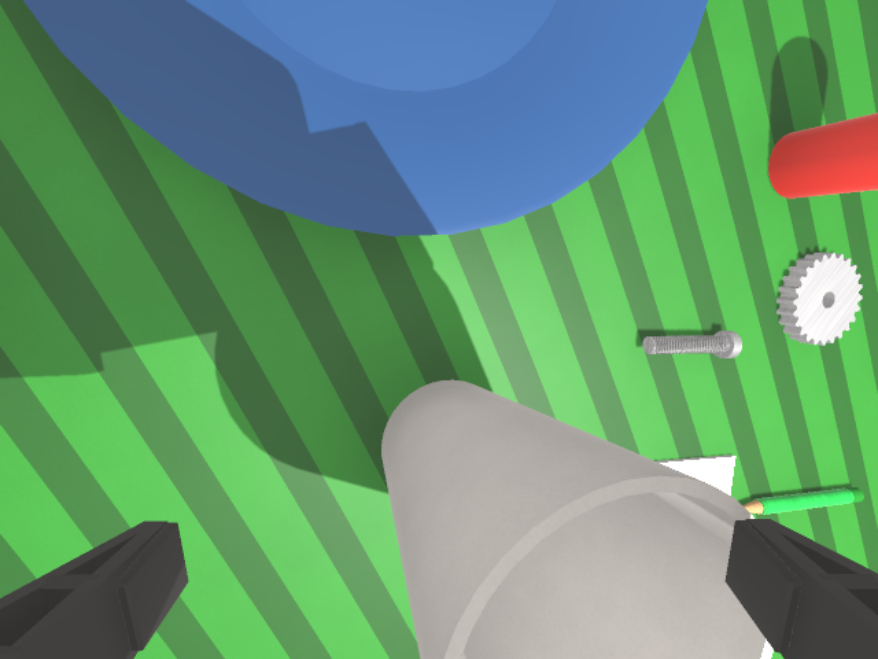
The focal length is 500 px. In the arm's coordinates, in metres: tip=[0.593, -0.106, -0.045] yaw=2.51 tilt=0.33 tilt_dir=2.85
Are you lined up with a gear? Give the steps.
Gear: at (819, 298)
Where the gripper would land: (437, 522)
Gap right in the image ≈ 0.212 m
Gap up in the image ≈ 0.031 m
Image right, in the arm's axes = (cos(yaw), sin(yaw)) = (cos(2.51), sin(2.51)) = (-0.807, 0.590)
Image up, in the arm's axes = (-sin(yaw), cos(yaw)) = (-0.590, -0.807)
Move = gap right × image right + gap up × image up = 0.212 × (-0.807, 0.590) + 0.031 × (-0.590, -0.807) = (-0.189, 0.100) m
Target = tip + move = (0.593, -0.106) + (-0.189, 0.100) = (0.404, -0.006) m
Length of the move = √((-0.189)² + 0.100²) = 0.214 m
Lined up (within 0.02 m)? 0.214 ≥ 0.02, so no
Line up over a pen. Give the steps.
Pen: at (804, 500)
Where the gripper would land: (437, 522)
Gap right in the image ≈ 0.219 m
Gap up in the image ≈ -0.074 m (as if seen from straight overhead; perspective puts the point's pixel above the landing spot)
Image right, in the arm's axes = (cos(yaw), sin(yaw)) = (cos(2.51), sin(2.51)) = (-0.807, 0.590)
Image up, in the arm's axes = (-sin(yaw), cos(yaw)) = (-0.590, -0.807)
Move = gap right × image right + gap up × image up = 0.219 × (-0.807, 0.590) + (-0.074) × (-0.590, -0.807) = (-0.133, 0.189) m
Target = tip + move = (0.593, -0.106) + (-0.133, 0.189) = (0.460, 0.083) m
Length of the move = √((-0.133)² + 0.189²) = 0.231 m
Lined up to begin with (within 0.02 m)? 0.231 ≥ 0.02, so no
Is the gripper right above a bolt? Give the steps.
Bolt: at (690, 345)
Where the gripper would land: (437, 522)
Gap right in the image ≈ 0.137 m
Gap up in the image ≈ 0.014 m
Image right, in the arm's axes = (cos(yaw), sin(yaw)) = (cos(2.51), sin(2.51)) = (-0.807, 0.590)
Image up, in the arm's axes = (-sin(yaw), cos(yaw)) = (-0.590, -0.807)
Move = gap right × image right + gap up × image up = 0.137 × (-0.807, 0.590) + 0.014 × (-0.590, -0.807) = (-0.119, 0.070) m
Target = tip + move = (0.593, -0.106) + (-0.119, 0.070) = (0.474, -0.036) m
Length of the move = √((-0.119)² + 0.070²) = 0.138 m
Lined up (within 0.02 m)? 0.138 ≥ 0.02, so no
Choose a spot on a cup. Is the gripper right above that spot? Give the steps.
Cup: at (580, 577)
Where the gripper would land: (437, 522)
Gap right in the image ≈ 0.050 m
Gap up in the image ≈ -0.040 m
Image right, in the arm's axes = (cos(yaw), sin(yaw)) = (cos(2.51), sin(2.51)) = (-0.807, 0.590)
Image up, in the arm's axes = (-sin(yaw), cos(yaw)) = (-0.590, -0.807)
Move = gap right × image right + gap up × image up = 0.050 × (-0.807, 0.590) + (-0.040) × (-0.590, -0.807) = (-0.017, 0.062) m
Target = tip + move = (0.593, -0.106) + (-0.017, 0.062) = (0.576, -0.044) m
Length of the move = √((-0.017)² + 0.062²) = 0.064 m
Lined up (within 0.02 m)? 0.064 ≥ 0.02, so no
